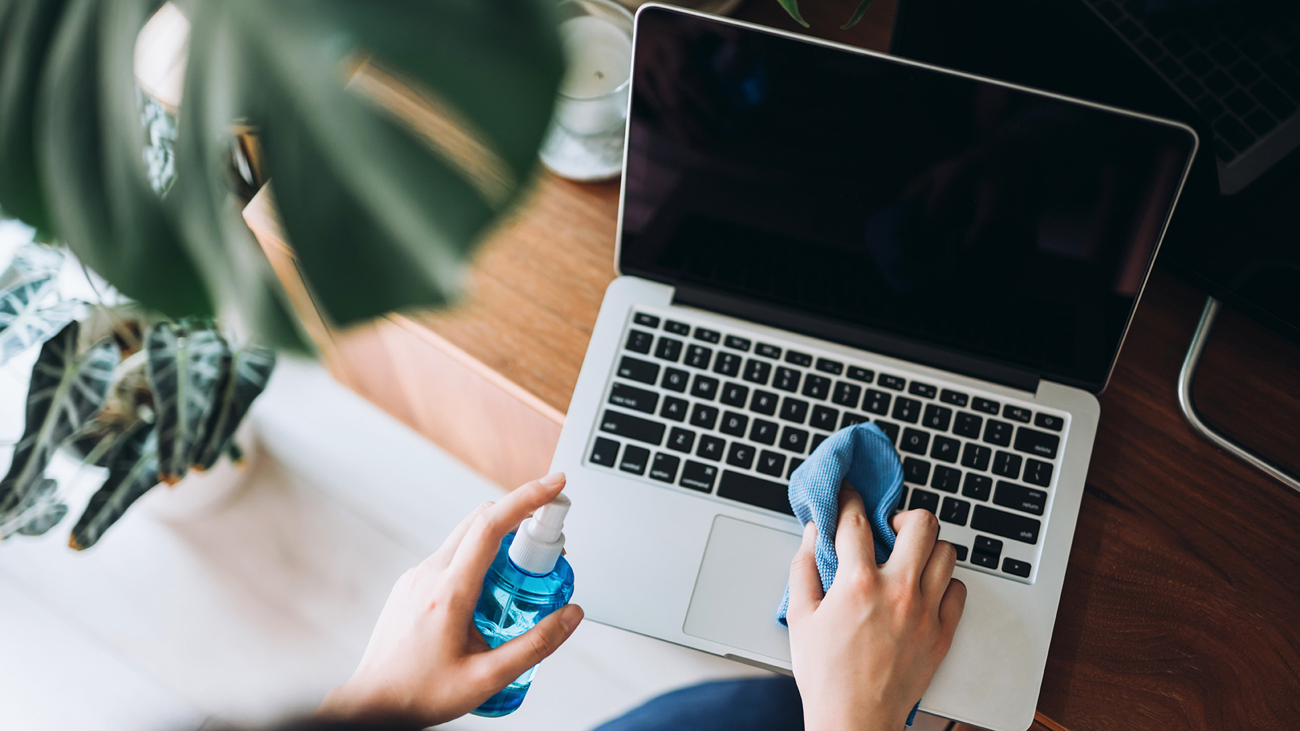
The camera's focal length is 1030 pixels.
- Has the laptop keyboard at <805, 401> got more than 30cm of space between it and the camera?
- yes
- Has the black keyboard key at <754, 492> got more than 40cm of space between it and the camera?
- yes
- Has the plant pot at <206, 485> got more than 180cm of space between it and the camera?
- no
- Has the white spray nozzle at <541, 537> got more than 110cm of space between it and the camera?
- no
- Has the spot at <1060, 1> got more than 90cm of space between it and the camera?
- no
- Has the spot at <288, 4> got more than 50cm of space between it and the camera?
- no
